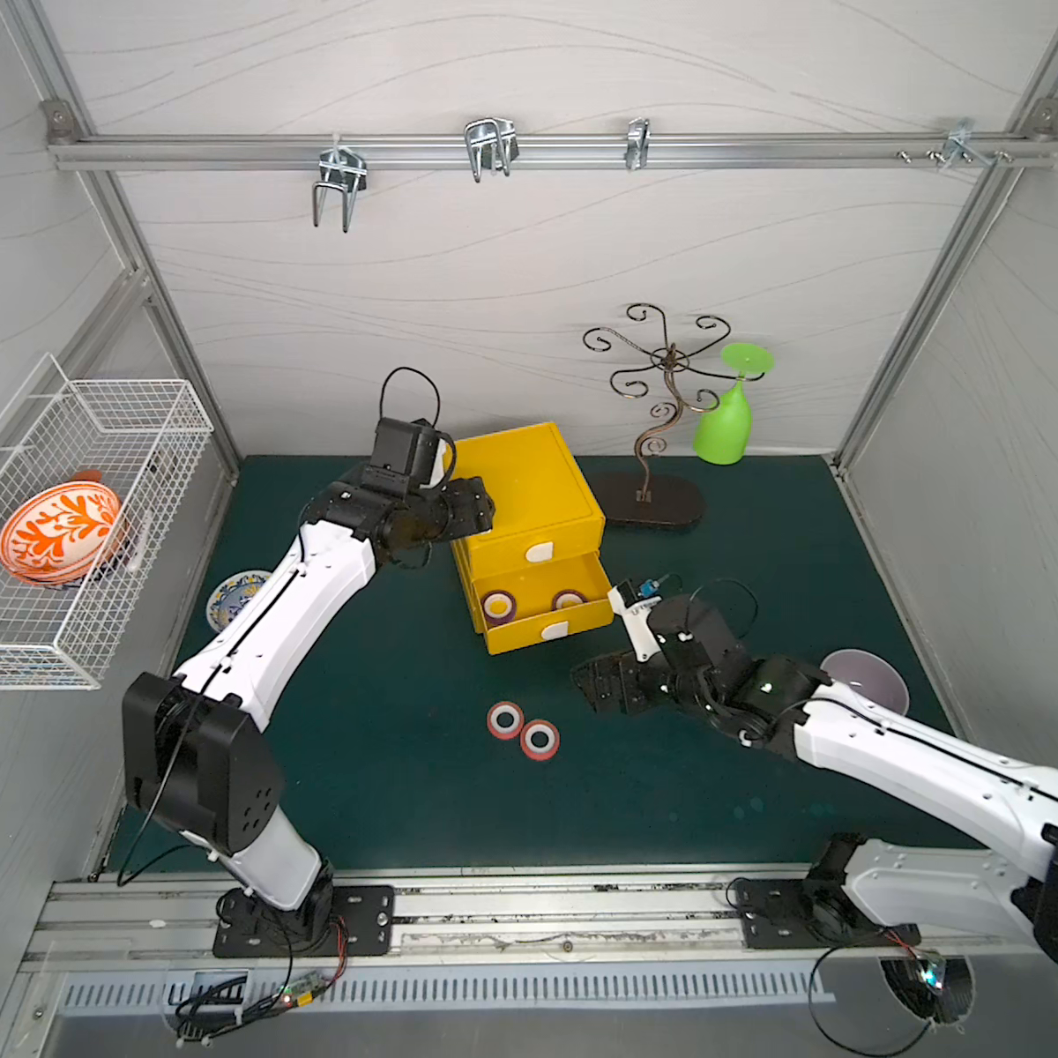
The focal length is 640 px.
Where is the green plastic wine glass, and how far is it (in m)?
(721, 433), 0.975 m
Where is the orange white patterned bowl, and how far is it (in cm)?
(60, 533), 68.3 cm
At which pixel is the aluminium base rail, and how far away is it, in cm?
(441, 923), 76.1 cm
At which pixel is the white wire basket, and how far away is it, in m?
(37, 559), 0.657 m
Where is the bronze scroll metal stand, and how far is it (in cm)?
(640, 496), 115.4 cm
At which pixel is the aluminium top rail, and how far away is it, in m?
(1034, 152), 0.806 m
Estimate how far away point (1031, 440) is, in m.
0.830
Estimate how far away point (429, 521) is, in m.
0.698
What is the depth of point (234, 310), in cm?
101.5
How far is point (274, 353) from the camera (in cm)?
109.5
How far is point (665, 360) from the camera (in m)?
0.933
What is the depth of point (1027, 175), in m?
0.847
